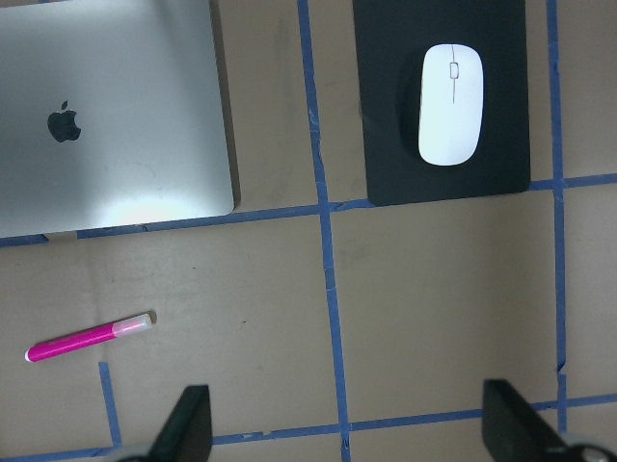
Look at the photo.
If I'm looking through this camera, how far away is point (x=53, y=336)?
A: 20.6 cm B: 46.1 cm C: 69.0 cm D: 30.8 cm
Answer:
B
Is point (x=317, y=265) at a shallower depth than point (x=181, y=408)?
A: Yes B: No
Answer:
B
I need to know: is point (x=38, y=360) over 100 cm from the camera?
A: No B: Yes
Answer:
A
Need depth of point (x=12, y=334) from the camera.
A: 14.5 cm B: 25.8 cm C: 8.2 cm D: 46.0 cm
Answer:
D
Tell me the distance from the camera to point (x=315, y=137).
A: 44.0 cm B: 96.4 cm
Answer:
A
Depth estimate for point (x=184, y=381), please.
A: 83.6 cm B: 47.1 cm
Answer:
B
Measure the straight-line distance from point (x=181, y=408) to point (x=38, y=360).
A: 42.2 cm B: 21.4 cm C: 15.2 cm D: 30.0 cm
Answer:
A
Roughly how far is point (x=317, y=265) from point (x=12, y=334) in the actual scene?
A: 32.5 cm B: 68.0 cm
Answer:
A
